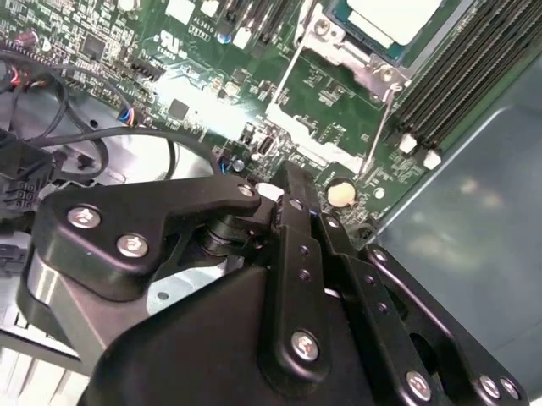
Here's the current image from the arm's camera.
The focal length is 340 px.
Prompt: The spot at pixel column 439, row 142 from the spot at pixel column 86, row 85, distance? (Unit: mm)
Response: 228 mm

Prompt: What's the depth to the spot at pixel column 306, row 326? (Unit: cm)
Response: 6.7 cm

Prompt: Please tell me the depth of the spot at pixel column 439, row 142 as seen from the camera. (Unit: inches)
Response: 8.5 in

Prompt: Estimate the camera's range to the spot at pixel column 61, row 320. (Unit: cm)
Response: 6.7 cm

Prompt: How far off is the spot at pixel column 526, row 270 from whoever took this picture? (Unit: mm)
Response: 224 mm

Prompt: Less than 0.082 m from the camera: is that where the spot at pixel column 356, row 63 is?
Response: nope

